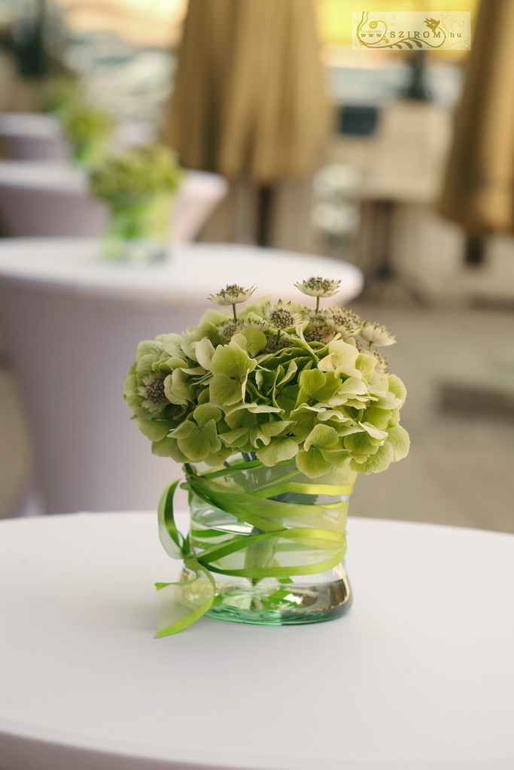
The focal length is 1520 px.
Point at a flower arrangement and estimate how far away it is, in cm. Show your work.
Position in the image: (266, 450)
Opposite edges: (244, 619), (296, 283)
Size in pixels = √((296 - 244)² + (619 - 283)²) = 340 px
Actual size ≈ 22.9 cm
Depth = focal length · actual size / size in pixels = 1520 · 22.9 / 340 = 102.4 cm
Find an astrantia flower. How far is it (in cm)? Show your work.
Position in the image: (232, 295)
Opposite edges: (209, 298), (254, 290)
Size in pixels = √((254 - 209)² + (298 - 290)²) = 46 px
Actual size ≈ 3.1 cm
Depth = focal length · actual size / size in pixels = 1520 · 3.1 / 46 = 102.4 cm
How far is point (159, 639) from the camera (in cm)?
99.7
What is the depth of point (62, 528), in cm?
117.5
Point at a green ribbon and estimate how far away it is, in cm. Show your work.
Position in the image: (256, 546)
Opposite edges: (156, 583), (350, 486)
Size in pixels = √((350 - 156)² + (583 - 486)²) = 217 px
Actual size ≈ 14.7 cm
Depth = focal length · actual size / size in pixels = 1520 · 14.7 / 217 = 103.0 cm
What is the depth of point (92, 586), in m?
1.07
